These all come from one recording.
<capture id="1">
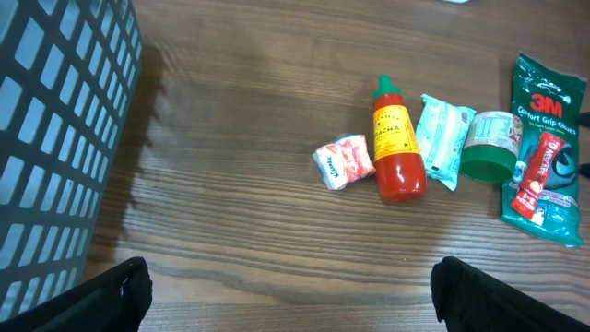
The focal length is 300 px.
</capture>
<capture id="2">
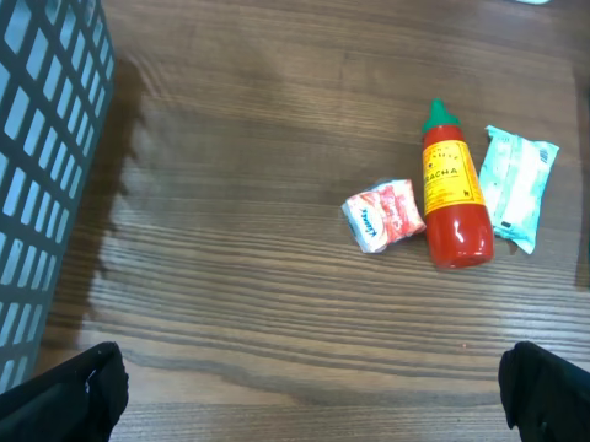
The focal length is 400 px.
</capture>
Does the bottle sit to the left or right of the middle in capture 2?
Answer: Right.
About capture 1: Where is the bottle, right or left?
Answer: Right.
